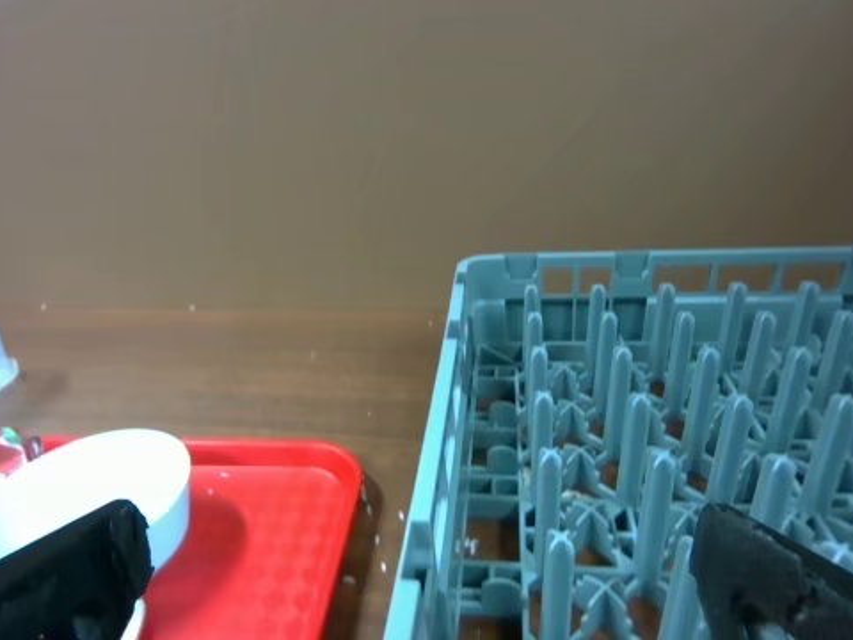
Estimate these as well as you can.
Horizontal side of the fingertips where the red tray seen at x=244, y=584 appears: left
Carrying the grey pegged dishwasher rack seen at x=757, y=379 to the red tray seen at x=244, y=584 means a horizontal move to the left in the frame.
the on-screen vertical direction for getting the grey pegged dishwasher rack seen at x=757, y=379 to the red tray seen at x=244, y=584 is down
